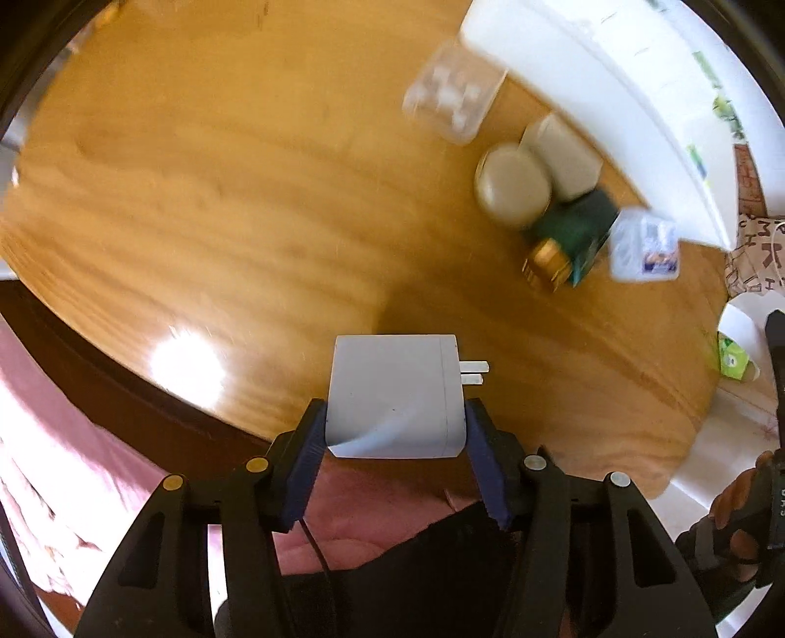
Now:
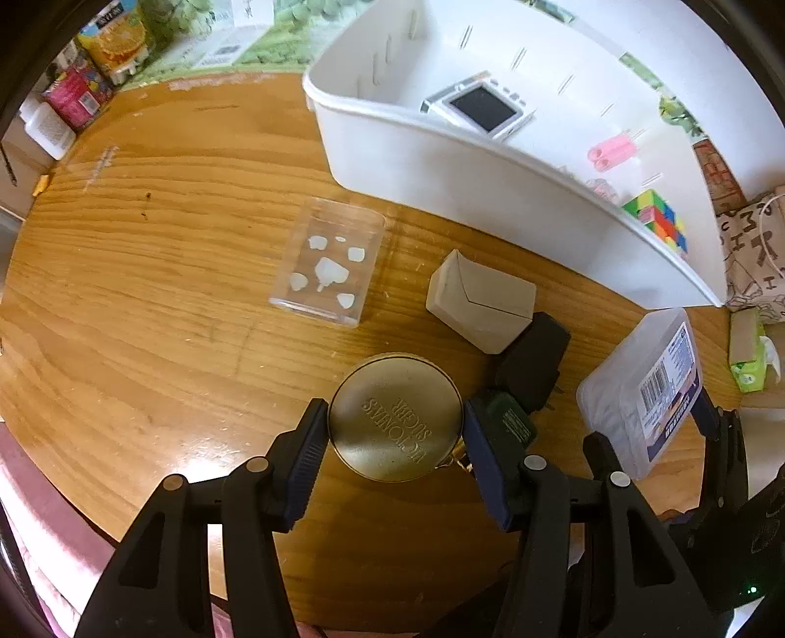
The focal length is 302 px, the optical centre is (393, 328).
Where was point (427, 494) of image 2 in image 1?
[491, 305]
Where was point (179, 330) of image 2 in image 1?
[288, 110]
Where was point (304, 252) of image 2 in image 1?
[429, 76]
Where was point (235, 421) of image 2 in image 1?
[331, 195]
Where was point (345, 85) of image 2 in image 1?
out of view
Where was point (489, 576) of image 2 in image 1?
[515, 420]
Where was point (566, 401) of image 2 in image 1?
[604, 268]
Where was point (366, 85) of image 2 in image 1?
out of view
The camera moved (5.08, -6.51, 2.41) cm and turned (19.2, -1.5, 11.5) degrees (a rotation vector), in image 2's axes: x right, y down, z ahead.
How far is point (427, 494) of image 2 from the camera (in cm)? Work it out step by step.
Match in image 1: (491, 305)
Lens distortion: too large to triangulate
Depth by eye ≈ 16.1 cm
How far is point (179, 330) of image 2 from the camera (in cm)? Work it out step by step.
Match in image 1: (288, 110)
Lens distortion: too large to triangulate
Depth by eye ≈ 15.1 cm
